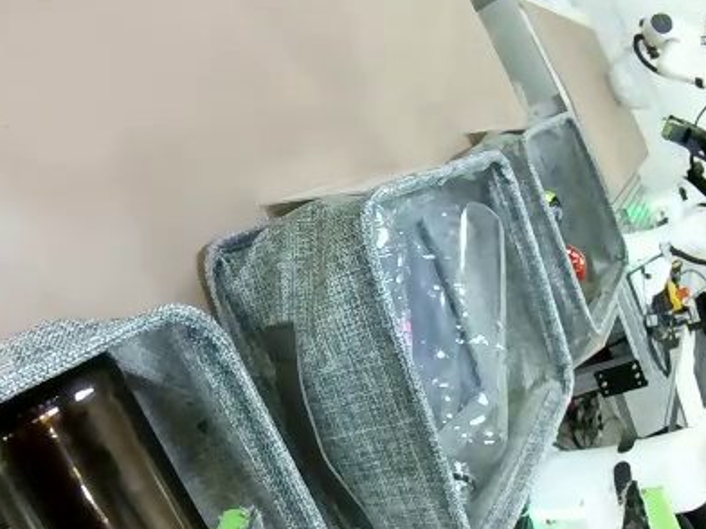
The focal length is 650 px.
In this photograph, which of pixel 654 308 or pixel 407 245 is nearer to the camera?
pixel 407 245

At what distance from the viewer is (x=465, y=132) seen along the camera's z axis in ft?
2.417

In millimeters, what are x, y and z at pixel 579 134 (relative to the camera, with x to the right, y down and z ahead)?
(301, -179, 830)

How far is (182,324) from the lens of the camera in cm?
25.5

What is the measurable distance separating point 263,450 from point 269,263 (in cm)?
10.9

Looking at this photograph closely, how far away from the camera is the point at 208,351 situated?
0.865 feet

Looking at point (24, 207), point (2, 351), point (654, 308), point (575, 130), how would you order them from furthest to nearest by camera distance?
point (654, 308) > point (575, 130) > point (24, 207) > point (2, 351)

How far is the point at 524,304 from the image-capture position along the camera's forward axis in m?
0.565

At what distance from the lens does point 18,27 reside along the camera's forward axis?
1.040 feet

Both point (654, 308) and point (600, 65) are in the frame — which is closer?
point (654, 308)

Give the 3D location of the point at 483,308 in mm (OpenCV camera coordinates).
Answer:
(115, 37, 566)

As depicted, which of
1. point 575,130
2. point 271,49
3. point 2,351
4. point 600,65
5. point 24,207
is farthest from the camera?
point 600,65

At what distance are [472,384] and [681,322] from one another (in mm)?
1754

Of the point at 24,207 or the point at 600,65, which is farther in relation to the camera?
the point at 600,65

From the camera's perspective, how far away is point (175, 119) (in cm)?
39.0

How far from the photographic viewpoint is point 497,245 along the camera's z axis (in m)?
0.553

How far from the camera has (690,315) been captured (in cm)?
209.6

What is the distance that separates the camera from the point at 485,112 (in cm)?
81.2

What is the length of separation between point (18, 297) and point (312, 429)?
0.531 ft

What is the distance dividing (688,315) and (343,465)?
2099mm

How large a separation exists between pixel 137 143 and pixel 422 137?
0.351m

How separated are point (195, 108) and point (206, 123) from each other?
1.2cm

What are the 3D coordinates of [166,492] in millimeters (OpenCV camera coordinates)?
(-74, 89, 240)
